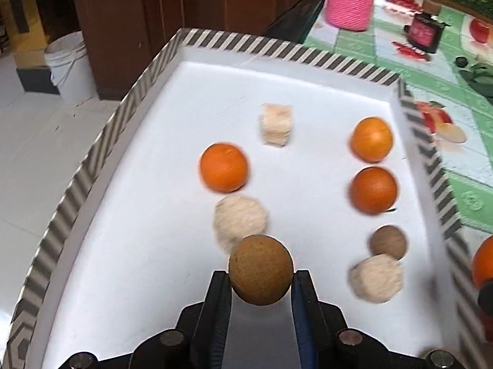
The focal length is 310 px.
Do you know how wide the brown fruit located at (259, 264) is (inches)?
1in.
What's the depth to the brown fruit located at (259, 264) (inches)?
4in.
